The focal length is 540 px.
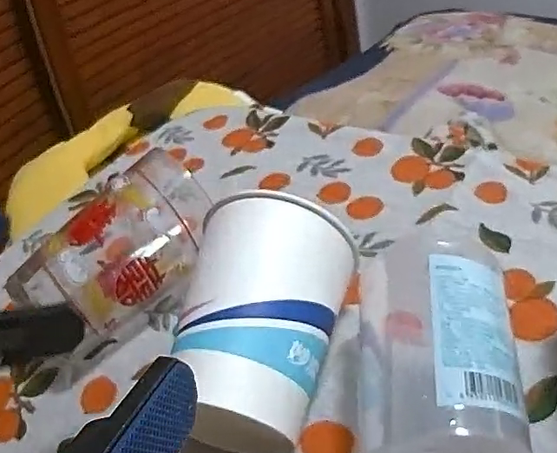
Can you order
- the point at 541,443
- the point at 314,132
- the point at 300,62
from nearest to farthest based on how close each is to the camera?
the point at 541,443 → the point at 314,132 → the point at 300,62

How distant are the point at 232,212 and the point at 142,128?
453 mm

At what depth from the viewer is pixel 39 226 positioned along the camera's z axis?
0.360 meters

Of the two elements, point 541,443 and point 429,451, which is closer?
point 429,451

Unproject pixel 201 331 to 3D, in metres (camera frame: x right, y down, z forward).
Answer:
(-0.027, 0.035, 0.181)

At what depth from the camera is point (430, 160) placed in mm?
321

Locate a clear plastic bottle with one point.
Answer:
(443, 364)

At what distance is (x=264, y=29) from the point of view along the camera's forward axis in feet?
3.525

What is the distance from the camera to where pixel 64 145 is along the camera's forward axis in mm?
598

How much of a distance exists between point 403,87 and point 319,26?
0.392 metres

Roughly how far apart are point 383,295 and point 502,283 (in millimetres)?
45

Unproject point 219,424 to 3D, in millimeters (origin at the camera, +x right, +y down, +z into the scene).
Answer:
(-23, 67, 175)

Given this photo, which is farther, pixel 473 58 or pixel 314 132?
pixel 473 58

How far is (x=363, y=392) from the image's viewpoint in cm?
16.7

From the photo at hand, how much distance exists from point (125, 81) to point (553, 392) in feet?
2.694

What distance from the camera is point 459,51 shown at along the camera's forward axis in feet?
3.415

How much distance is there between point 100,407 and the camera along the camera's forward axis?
0.759ft

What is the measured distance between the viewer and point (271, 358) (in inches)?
6.86
